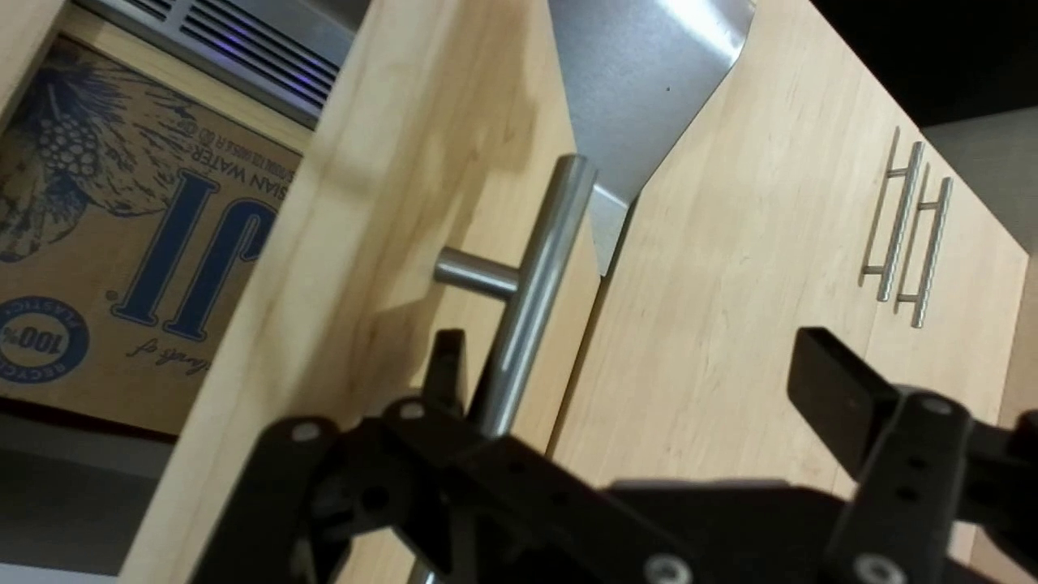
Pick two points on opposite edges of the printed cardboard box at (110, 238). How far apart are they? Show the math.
Physical span ≈ 17.8 cm
Edge pixels: (37, 403), (176, 92)
Apparent span = sqrt((176 - 37)^2 + (403 - 92)^2) = 341 px
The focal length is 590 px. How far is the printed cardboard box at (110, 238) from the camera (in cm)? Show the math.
Depth = focal length * physical span / apparent span = 590 * 17.8 / 341 = 30.8 cm
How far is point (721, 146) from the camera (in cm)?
54.0
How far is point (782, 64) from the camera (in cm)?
58.2
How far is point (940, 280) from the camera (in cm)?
75.4
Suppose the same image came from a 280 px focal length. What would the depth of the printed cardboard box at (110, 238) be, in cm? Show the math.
Depth = focal length * physical span / apparent span = 280 * 17.8 / 341 = 14.6 cm
